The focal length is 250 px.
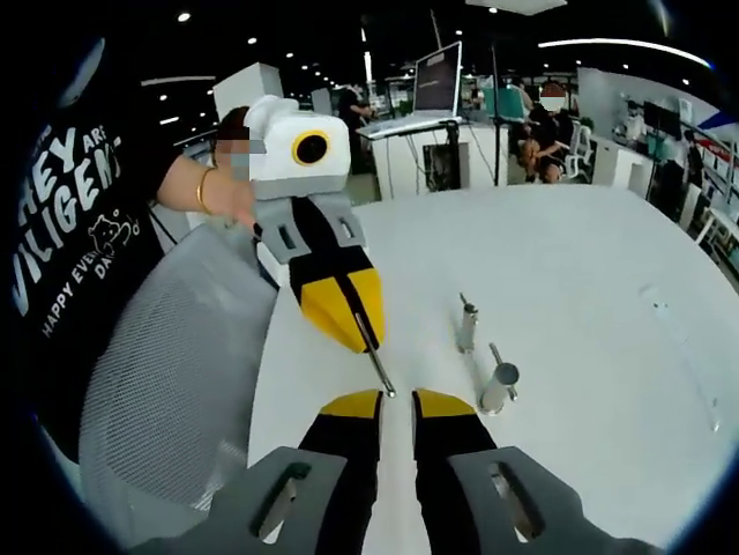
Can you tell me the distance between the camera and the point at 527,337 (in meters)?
0.235

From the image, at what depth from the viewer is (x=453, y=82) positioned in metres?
0.473

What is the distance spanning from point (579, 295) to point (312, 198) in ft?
1.131

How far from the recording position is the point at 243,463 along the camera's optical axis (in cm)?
21.7

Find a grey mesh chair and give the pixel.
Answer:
[173, 347]

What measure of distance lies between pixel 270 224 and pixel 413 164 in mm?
1953

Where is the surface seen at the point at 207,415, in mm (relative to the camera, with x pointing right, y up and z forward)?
(-213, -160, 203)

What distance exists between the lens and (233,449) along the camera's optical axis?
21.5cm

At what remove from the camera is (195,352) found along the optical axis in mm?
224

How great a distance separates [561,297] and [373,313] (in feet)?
0.896

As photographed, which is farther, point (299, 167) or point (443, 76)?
point (443, 76)

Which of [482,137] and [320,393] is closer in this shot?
[320,393]

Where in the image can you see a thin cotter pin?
[375, 363]

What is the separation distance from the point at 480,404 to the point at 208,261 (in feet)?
1.213

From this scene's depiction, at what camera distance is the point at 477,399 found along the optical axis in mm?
197

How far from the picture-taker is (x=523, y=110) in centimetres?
117.8

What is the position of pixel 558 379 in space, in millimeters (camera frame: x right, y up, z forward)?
(176, -99, 187)

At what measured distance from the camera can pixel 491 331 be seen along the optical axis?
0.251m

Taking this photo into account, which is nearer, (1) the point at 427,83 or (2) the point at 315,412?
(2) the point at 315,412
